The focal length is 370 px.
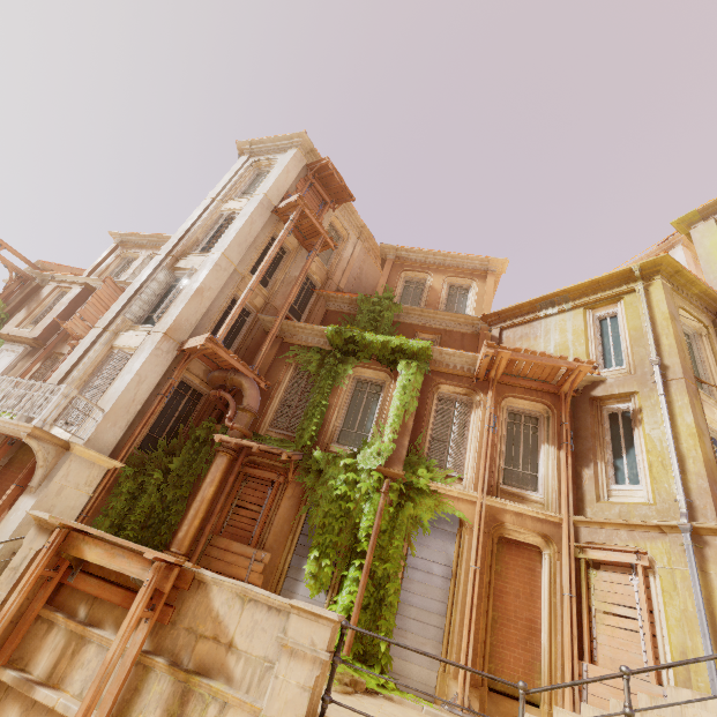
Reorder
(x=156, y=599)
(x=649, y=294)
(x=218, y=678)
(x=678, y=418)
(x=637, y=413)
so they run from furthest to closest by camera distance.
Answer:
(x=649, y=294) > (x=637, y=413) > (x=678, y=418) > (x=156, y=599) > (x=218, y=678)

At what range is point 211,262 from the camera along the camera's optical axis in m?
13.4

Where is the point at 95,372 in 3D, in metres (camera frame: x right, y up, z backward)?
(-8.39, -0.44, -11.75)

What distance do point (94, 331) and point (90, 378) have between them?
5.89ft

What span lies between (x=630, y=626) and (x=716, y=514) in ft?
10.0

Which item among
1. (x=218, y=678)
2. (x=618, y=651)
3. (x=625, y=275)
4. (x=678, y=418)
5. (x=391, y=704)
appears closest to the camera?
(x=218, y=678)

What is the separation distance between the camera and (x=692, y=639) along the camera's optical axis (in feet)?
23.3

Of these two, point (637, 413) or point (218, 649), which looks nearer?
point (218, 649)

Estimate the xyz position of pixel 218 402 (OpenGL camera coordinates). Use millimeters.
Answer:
(-4562, -1429, -12031)

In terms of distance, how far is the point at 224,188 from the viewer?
56.4 feet

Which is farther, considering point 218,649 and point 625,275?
point 625,275

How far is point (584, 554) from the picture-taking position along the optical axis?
357 inches

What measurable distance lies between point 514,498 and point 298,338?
8855 mm

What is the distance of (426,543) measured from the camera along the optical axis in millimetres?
9942

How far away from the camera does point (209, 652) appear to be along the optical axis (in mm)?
4601

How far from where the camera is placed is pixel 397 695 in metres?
7.38

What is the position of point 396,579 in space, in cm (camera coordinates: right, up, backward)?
(95, -553, -922)

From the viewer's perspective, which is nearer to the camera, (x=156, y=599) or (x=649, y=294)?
(x=156, y=599)

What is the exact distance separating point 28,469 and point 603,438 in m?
15.3

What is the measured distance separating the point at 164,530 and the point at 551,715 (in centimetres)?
1000

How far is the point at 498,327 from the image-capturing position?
1575 cm

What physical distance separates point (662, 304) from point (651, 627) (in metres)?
8.85

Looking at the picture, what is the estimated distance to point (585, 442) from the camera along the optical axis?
35.5ft
